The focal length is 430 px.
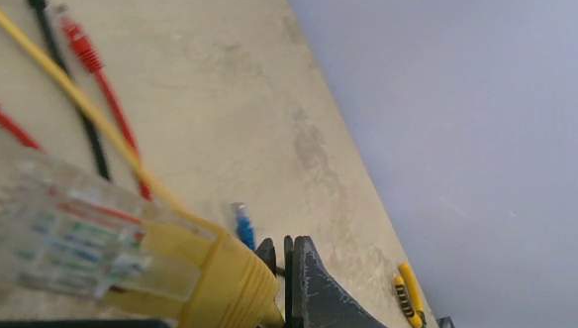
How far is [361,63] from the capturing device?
0.634 m

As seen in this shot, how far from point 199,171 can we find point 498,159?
17.68 inches

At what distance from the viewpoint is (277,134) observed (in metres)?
0.473

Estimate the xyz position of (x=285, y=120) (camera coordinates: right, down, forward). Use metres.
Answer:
(-0.003, -0.051, 0.502)

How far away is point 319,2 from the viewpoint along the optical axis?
63.6cm

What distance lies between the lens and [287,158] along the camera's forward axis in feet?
1.557

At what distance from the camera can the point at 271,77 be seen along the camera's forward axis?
0.507 metres

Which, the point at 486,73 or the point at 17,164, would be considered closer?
the point at 17,164

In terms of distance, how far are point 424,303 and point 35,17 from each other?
631 mm

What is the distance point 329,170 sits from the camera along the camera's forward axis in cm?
55.2

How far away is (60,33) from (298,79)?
32.9 centimetres

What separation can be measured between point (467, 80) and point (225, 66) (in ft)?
1.140

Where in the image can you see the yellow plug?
(133, 254)

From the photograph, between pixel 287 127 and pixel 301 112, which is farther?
pixel 301 112

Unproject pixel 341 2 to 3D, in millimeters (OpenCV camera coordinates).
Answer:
(78, -236, 622)

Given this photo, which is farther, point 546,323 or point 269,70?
point 546,323

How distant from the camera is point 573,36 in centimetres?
51.6

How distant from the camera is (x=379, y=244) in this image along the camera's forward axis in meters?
0.606
